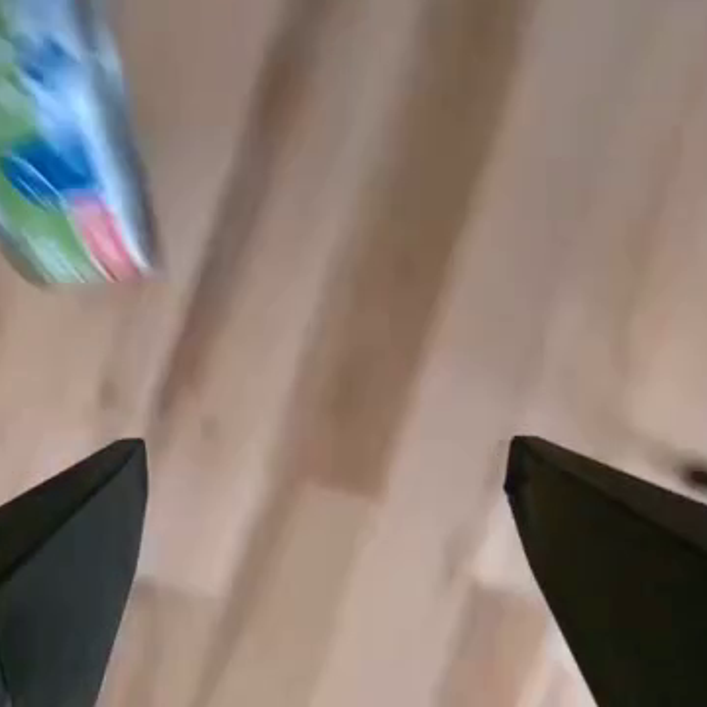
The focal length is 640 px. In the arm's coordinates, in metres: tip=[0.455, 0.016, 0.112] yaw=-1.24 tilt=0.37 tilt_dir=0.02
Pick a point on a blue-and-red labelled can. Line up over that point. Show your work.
Blue-and-red labelled can: at (20, 52)
Going straight down, the gripper lands at: (268, 404)
Gap right in the picture ~ -0.059 m
Gap up in the picture ~ 0.080 m
Picture right, in the arm's axes = (cos(yaw), sin(yaw)) = (cos(-1.24), sin(-1.24)) = (0.325, -0.946)
Picture up, in the arm's axes = (-sin(yaw), cos(yaw)) = (0.946, 0.325)
Move = gap right * picture right + gap up * picture up = -0.059 * (0.325, -0.946) + 0.080 * (0.946, 0.325) = (0.057, 0.082) m
Target = tip + move = (0.455, 0.016) + (0.057, 0.082) = (0.512, 0.098) m
Distance to move = sqrt(0.057**2 + 0.082**2) = 0.100 m
Lined up already (within 0.02 m)? 0.100 >= 0.02, so no
